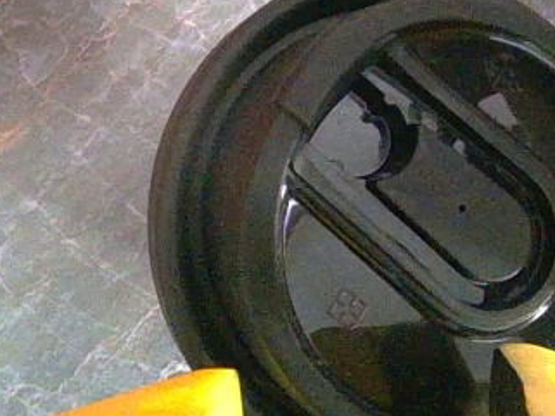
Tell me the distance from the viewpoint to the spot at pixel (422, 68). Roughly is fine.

0.10 meters.

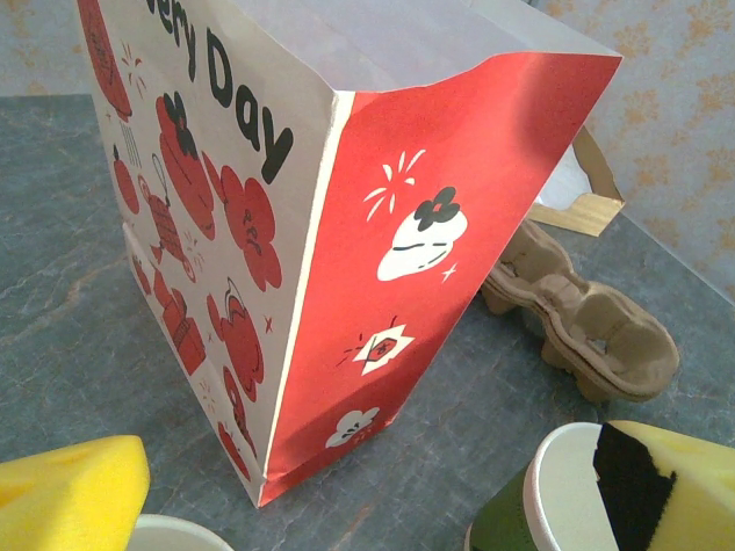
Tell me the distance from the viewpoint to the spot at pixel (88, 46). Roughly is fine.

0.22 meters.

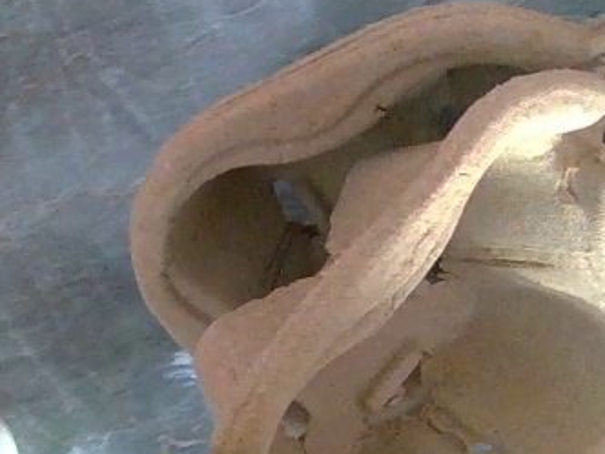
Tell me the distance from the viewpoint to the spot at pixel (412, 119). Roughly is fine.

0.14 meters.

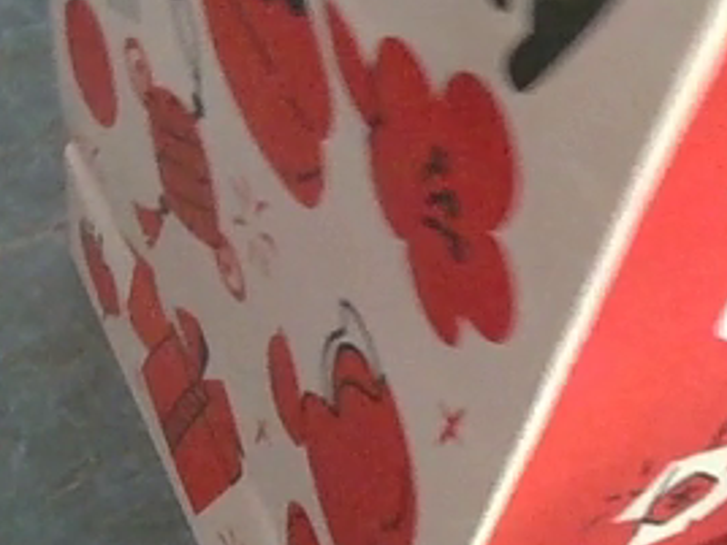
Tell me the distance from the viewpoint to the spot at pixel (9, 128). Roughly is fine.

0.42 meters.

